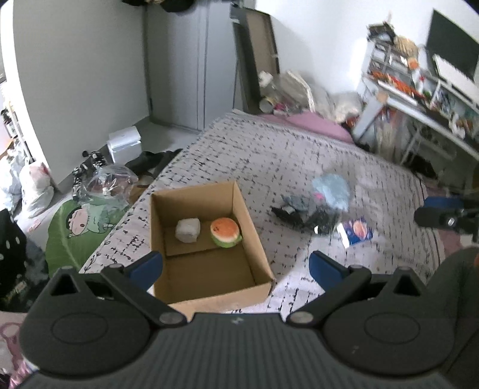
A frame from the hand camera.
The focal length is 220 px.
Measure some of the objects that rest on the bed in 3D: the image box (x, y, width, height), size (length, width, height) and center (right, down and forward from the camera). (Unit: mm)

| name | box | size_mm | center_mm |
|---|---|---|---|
| blue and white packet | [336, 217, 37, 31] | [78, 48, 31] | [240, 82, 413] |

